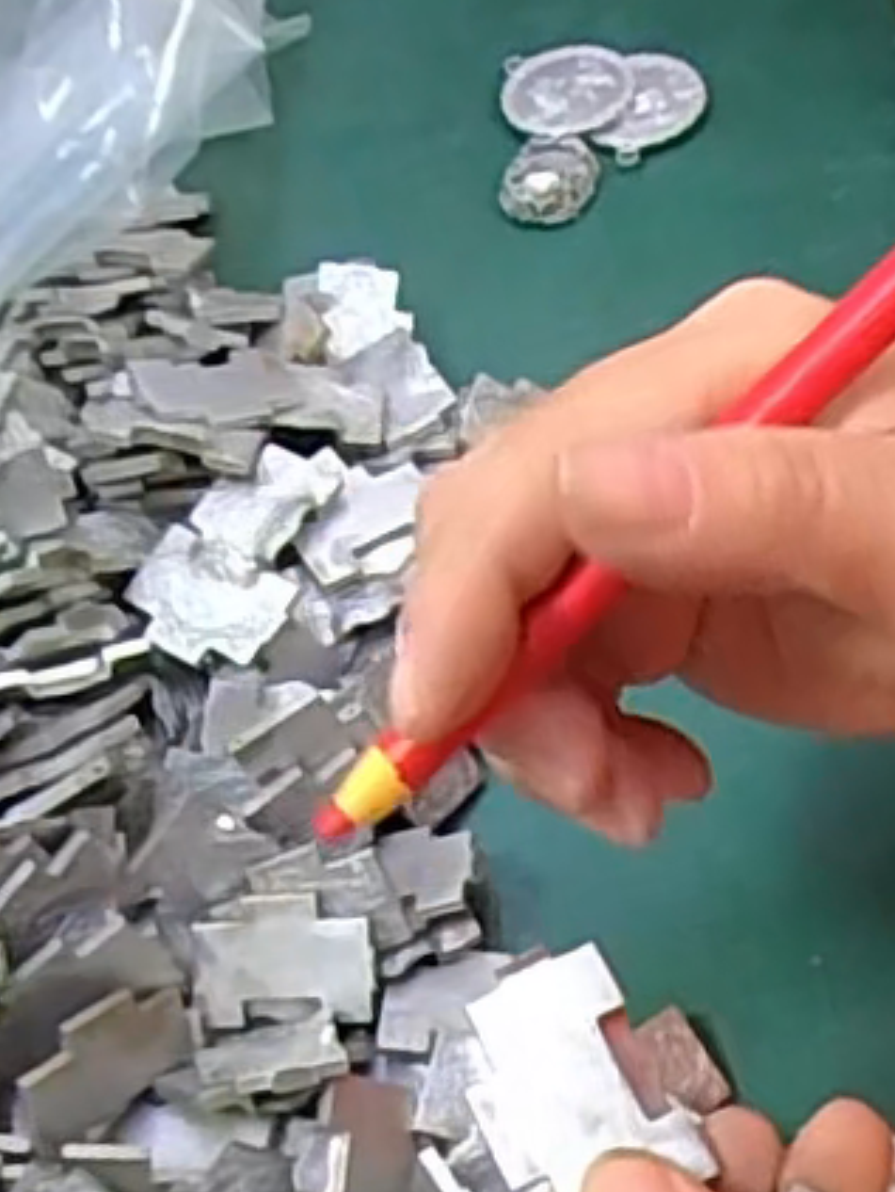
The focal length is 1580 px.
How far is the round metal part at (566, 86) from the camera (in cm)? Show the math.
Edge pixels: (499, 92), (632, 92)
Actual span ~ 3.7 cm
Span in pixels = 632 - 499 = 133 px
Distance from the camera = focal length * actual span / span in pixels = 1580 * 3.7 / 133 = 44.0 cm
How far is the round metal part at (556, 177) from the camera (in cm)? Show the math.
Edge pixels: (499, 183), (599, 183)
Actual span ~ 2.7 cm
Span in pixels = 599 - 499 = 100 px
Distance from the camera = focal length * actual span / span in pixels = 1580 * 2.7 / 100 = 42.7 cm
